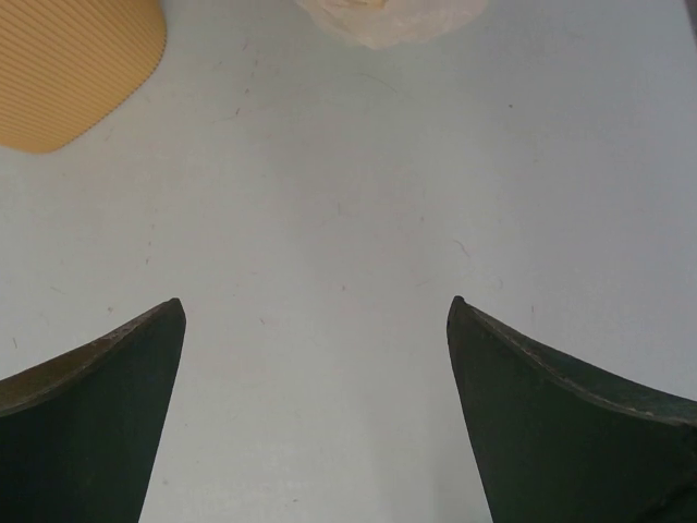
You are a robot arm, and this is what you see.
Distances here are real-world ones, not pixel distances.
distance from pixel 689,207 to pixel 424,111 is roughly 0.217 m
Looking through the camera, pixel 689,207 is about 0.375 m away.
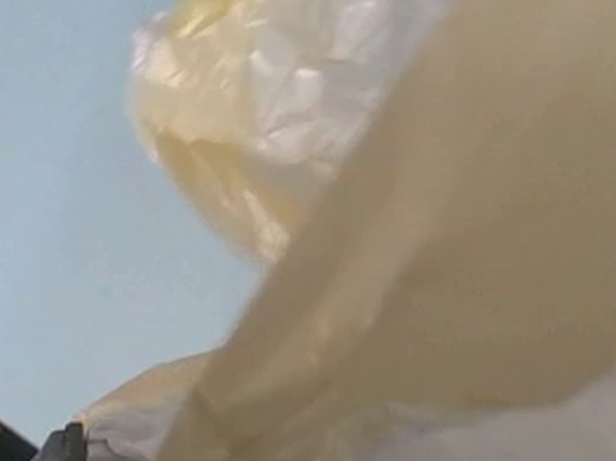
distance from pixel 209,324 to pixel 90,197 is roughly 0.106 m
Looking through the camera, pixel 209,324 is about 0.477 m away.
